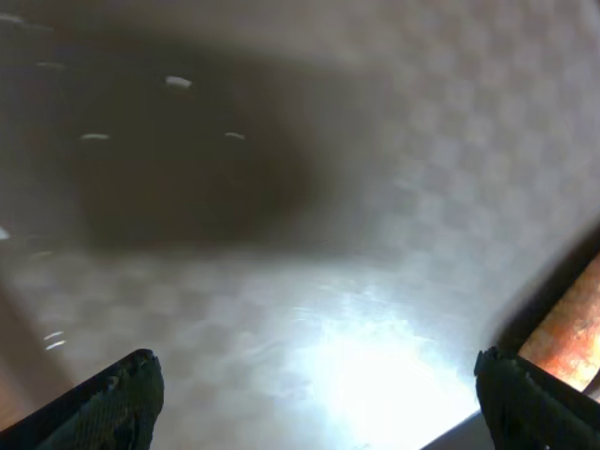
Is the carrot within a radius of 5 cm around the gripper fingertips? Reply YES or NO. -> NO.
